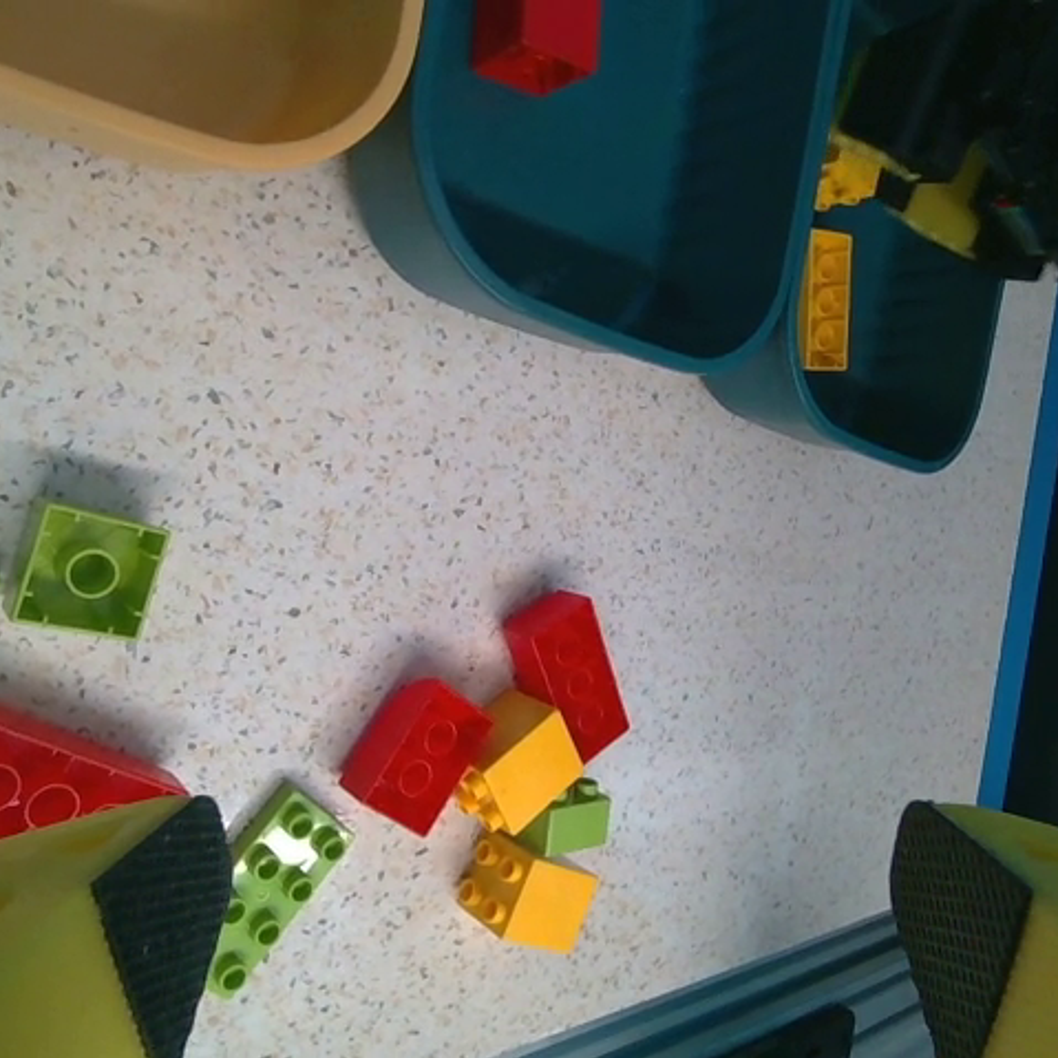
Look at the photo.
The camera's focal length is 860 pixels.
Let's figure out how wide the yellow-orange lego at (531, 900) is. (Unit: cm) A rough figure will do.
3 centimetres
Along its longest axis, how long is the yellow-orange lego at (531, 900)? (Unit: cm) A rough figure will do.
5 centimetres
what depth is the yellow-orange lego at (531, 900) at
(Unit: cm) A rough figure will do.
32 centimetres
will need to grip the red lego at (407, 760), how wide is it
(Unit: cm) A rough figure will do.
4 centimetres
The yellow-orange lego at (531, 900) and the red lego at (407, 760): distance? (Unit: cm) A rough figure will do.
8 centimetres
